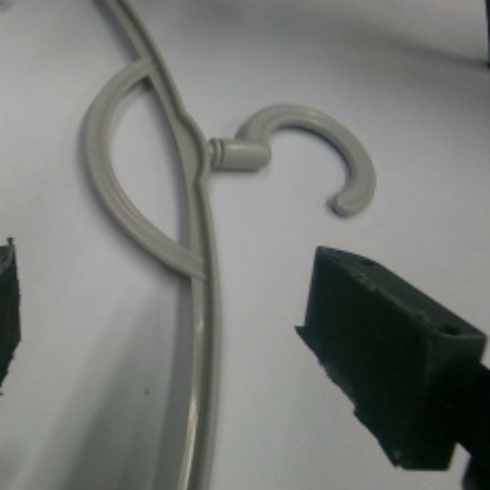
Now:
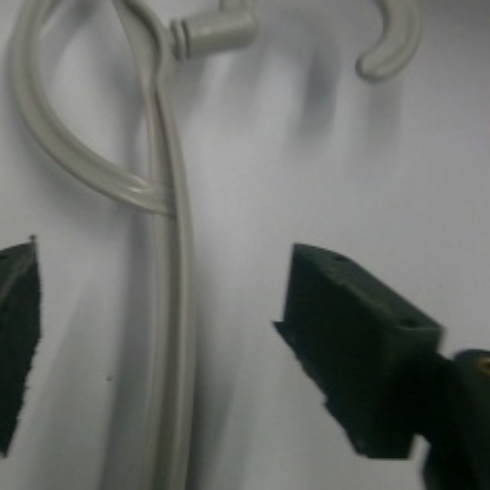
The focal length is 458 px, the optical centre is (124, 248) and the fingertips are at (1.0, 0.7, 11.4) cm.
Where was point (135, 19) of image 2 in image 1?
[185, 129]
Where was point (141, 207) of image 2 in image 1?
[184, 270]
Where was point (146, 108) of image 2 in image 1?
[189, 199]
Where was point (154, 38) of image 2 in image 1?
[198, 146]
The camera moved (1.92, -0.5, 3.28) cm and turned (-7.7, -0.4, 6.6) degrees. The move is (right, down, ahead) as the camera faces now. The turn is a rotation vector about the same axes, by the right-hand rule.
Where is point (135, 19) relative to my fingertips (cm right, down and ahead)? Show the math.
Same point in image 1: (185, 129)
Lens distortion: small
Without the rotation = (185, 129) rotated by (7.7, 0.4, -6.6) degrees = (173, 54)
Shift in x = 173 - 135 = 38 px
Pixels from centre = 173 - 124 = 49 px
Depth = (focal length · move right - pixels from centre · move ahead) / shift = (458 · 1.92 - 49 · 3.28) / 38 = (879.36 - 160.72) / 38 = 718.64 / 38 = 18.9 cm
Right of the camera = (x - centre x) · depth / focal length = (135 - 124) · 18.9 / 458 = 0.5 cm
Down from the camera = (y - centre y) · depth / focal length = (19 - 248) · 18.9 / 458 = -9.4 cm
Offset = (right, down, depth) - fingertips = (0.5, -9.4, 18.9) - (1.0, 0.7, 11.4) = (-0.5, -10.1, 7.5) cm
Between the fingers? no
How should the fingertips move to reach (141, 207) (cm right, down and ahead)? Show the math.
Same point in image 1: (184, 270)
Lens distortion: small
Without the rotation = (184, 270) rotated by (7.7, 0.4, -6.6) degrees = (186, 201)
Shift in x = 186 - 141 = 45 px
Pixels from centre = 186 - 124 = 62 px
Depth = (focal length · move right - pixels from centre · move ahead) / shift = (458 · 1.92 - 62 · 3.28) / 45 = (879.36 - 203.36) / 45 = 676 / 45 = 15.0 cm
Right of the camera = (x - centre x) · depth / focal length = (141 - 124) · 15.0 / 458 = 0.6 cm
Down from the camera = (y - centre y) · depth / focal length = (207 - 248) · 15.0 / 458 = -1.3 cm
Offset = (right, down, depth) - fingertips = (0.6, -1.3, 15.0) - (1.0, 0.7, 11.4) = (-0.4, -2.0, 3.6) cm
Between the fingers? no
